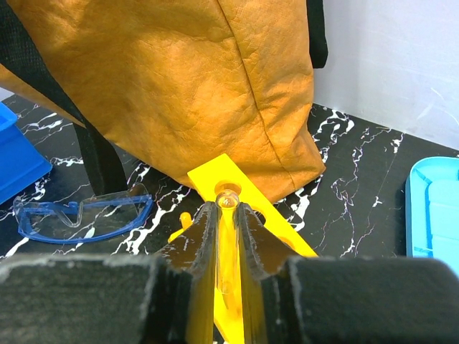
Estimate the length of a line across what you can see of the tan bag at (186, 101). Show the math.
Real size ≈ 25.2 cm
Opposite edges: (33, 101), (312, 101)
Size in pixels = 312 - 33 = 279 px
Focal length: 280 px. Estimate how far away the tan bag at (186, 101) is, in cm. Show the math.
Depth = focal length * real size / size in pixels = 280 * 25.2 / 279 = 25.3 cm
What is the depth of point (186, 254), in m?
0.082
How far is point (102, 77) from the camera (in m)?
0.240
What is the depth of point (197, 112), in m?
0.250
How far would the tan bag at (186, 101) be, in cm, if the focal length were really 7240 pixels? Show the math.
Depth = focal length * real size / size in pixels = 7240 * 25.2 / 279 = 653.9 cm
